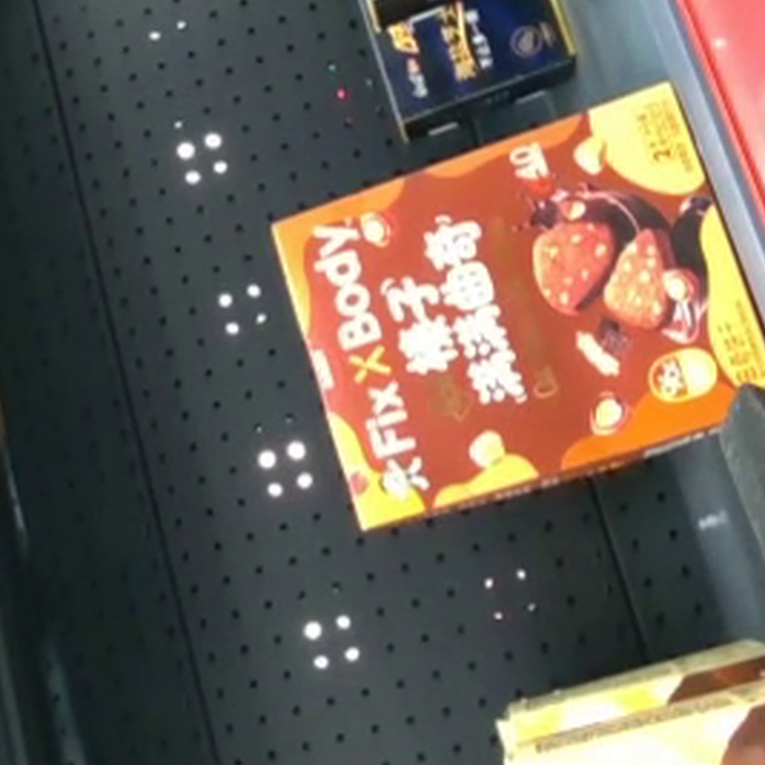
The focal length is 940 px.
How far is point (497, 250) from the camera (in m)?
0.376
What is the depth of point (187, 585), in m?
0.621
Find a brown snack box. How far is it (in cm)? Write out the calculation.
Pixel: (528, 322)
Opposite edges: (323, 387), (728, 243)
Apparent span = √((728 − 323)² + (387 − 243)²) = 430 px
Actual span ≈ 16.7 cm
Distance from the camera = focal length × actual span ÷ apparent span = 940 × 16.7 ÷ 430 = 36.5 cm
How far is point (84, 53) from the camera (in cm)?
67.3
